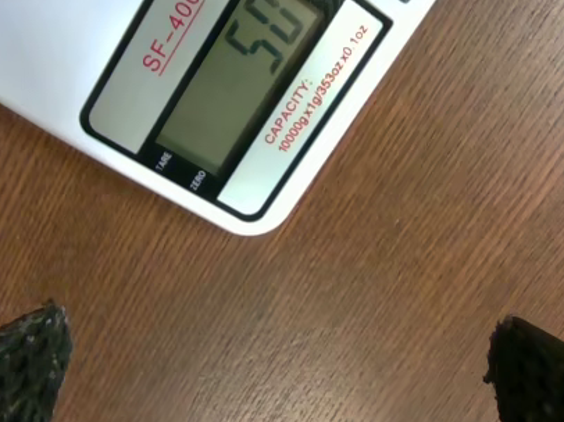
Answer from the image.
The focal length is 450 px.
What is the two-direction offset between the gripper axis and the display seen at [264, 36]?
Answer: Left 0.6cm / up 5.4cm.
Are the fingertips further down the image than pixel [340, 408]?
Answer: No.
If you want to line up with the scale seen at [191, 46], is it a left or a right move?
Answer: Left.
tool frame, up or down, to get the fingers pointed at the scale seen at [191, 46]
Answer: Up.
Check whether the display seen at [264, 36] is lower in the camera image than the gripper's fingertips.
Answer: No.
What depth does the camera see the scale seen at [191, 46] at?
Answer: 11.5cm.
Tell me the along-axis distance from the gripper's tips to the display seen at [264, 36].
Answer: 5.0cm.
